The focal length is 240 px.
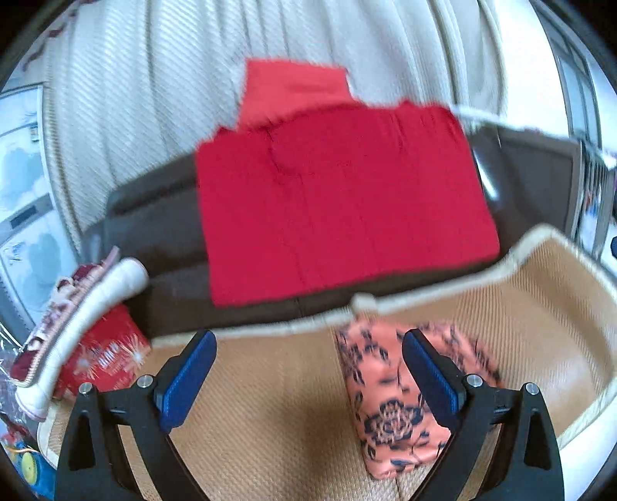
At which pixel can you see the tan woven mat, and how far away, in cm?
(262, 423), 32.5 cm

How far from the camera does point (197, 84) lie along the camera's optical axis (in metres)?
0.56

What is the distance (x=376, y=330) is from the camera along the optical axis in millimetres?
391

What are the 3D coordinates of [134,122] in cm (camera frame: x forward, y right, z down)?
(57.7, -63.8, -51.9)

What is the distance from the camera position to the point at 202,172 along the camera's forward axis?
609 mm

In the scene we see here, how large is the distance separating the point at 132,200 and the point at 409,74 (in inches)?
44.64

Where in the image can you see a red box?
(111, 355)

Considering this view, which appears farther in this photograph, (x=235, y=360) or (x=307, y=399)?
(x=235, y=360)

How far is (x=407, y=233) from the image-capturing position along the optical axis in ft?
1.89

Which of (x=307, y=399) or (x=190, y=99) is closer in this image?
(x=307, y=399)

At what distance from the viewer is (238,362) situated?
451 mm

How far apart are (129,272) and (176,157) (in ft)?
1.52

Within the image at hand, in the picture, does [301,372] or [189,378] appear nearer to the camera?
[189,378]

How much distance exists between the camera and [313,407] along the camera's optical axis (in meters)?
0.34

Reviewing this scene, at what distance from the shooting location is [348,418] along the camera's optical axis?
315 millimetres

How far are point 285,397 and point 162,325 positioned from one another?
43.6cm

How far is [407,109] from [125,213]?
1.02 metres

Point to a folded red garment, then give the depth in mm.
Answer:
(339,207), 584 mm

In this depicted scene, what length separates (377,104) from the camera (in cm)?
70.8

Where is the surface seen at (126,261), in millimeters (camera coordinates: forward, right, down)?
(499, -485, -6)
